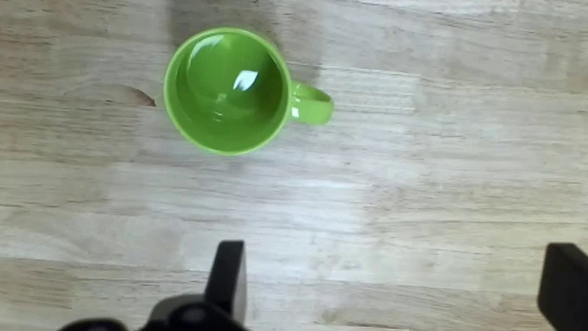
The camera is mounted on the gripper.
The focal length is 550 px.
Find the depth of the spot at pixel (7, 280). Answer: About 0.506 m.
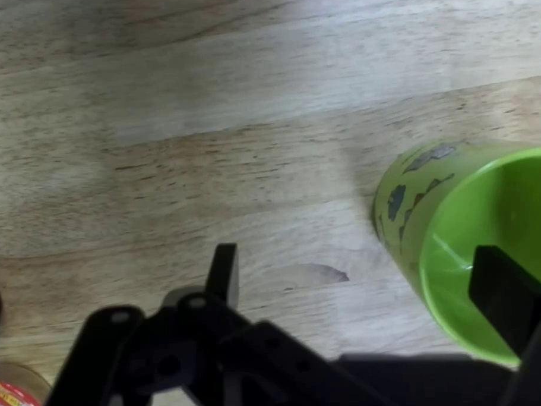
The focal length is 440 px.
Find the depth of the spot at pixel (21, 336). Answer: About 0.282 m.
